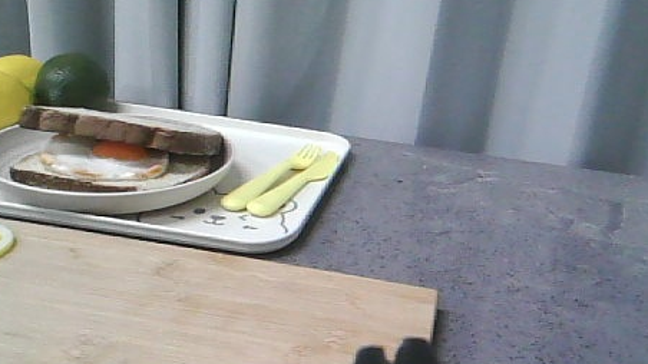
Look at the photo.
Looking at the image, the white tray at (x=198, y=222) is positioned relative to the round white plate at (x=7, y=146) in this vertical direction: down.
Sliding the fried egg at (x=81, y=158) over to the white tray at (x=198, y=222) would move it in the image in this vertical direction: down.
To reach the white tray at (x=198, y=222), the fried egg at (x=81, y=158) would have to move horizontally in the image, toward the right.
For the round white plate at (x=7, y=146) to get to the white tray at (x=198, y=222), it must be dragged across the image to the right.
